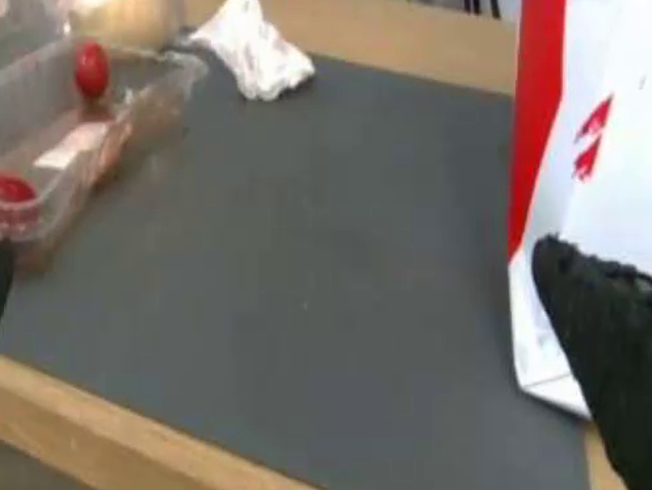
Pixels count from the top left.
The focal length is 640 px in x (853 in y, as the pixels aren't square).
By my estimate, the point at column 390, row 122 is 47.9 centimeters from the camera.
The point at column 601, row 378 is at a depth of 11.4 centimeters.
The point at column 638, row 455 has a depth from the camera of 10.7 centimeters.
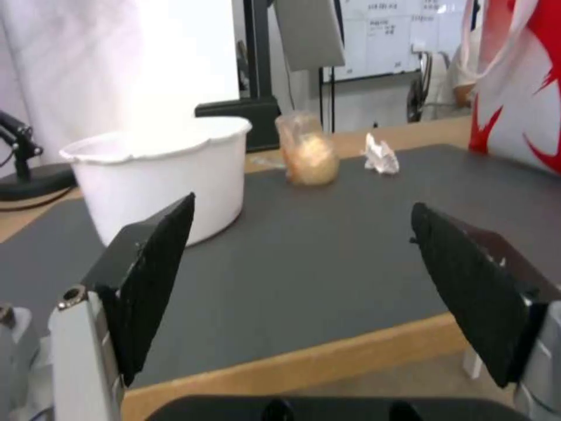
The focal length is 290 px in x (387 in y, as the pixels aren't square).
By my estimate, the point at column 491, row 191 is 38.8 centimeters from the camera.
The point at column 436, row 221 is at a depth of 10.8 centimeters.
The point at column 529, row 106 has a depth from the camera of 41.0 centimeters.
